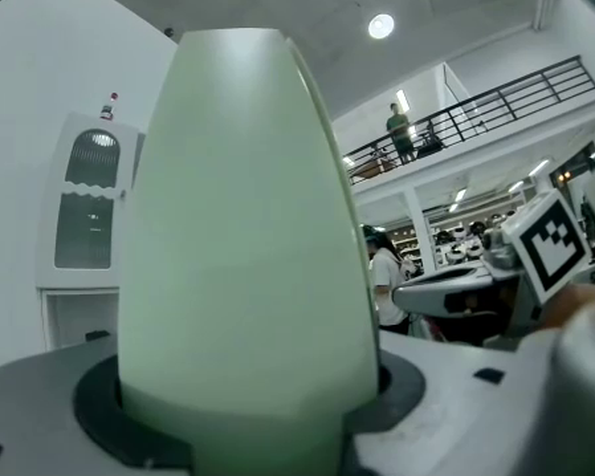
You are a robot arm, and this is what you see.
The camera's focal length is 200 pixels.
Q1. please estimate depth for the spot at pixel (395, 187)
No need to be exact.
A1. 3.8 m

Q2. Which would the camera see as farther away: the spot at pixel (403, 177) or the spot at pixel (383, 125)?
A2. The spot at pixel (383, 125)

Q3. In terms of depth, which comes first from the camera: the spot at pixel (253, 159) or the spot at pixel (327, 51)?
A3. The spot at pixel (253, 159)

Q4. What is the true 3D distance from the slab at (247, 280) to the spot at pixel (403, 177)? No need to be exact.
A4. 4.3 m

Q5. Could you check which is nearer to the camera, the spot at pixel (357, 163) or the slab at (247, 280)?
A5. The slab at (247, 280)

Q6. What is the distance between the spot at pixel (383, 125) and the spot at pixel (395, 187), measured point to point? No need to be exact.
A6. 1.7 m

